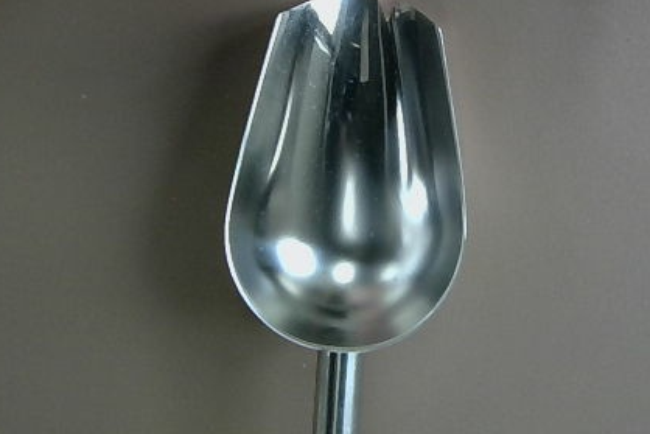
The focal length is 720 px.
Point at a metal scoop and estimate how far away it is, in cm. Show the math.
Pixel: (345, 215)
Edges: (227, 219), (454, 272)
Size in the image = sqrt((454 - 227)^2 + (272 - 219)^2) = 233 px
Physical size ≈ 9.5 cm
Distance from the camera = focal length * physical size / size in the image = 720 * 9.5 / 233 = 29.4 cm
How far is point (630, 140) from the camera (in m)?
0.33
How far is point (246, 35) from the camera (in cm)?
32.4
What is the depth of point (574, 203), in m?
0.33
